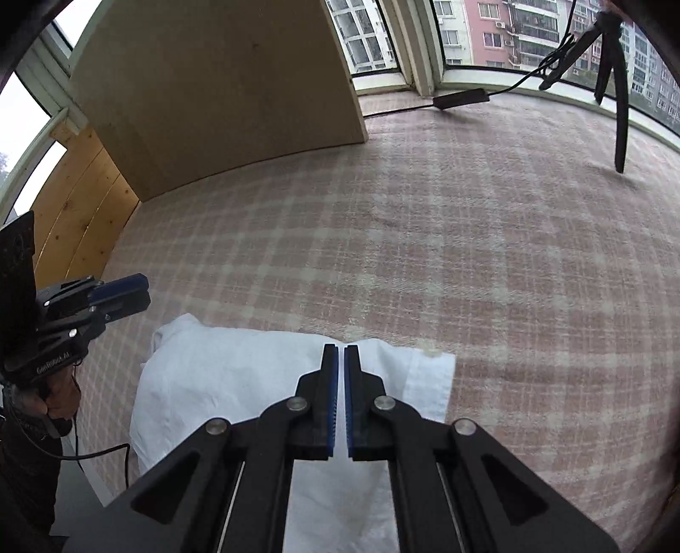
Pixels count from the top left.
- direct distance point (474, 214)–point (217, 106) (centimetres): 36.5
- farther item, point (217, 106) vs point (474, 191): point (217, 106)
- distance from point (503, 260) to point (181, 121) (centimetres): 48.0
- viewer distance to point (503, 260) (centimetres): 18.5
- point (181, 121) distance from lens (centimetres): 30.4
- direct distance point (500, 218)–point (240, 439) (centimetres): 24.7
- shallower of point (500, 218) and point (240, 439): point (240, 439)
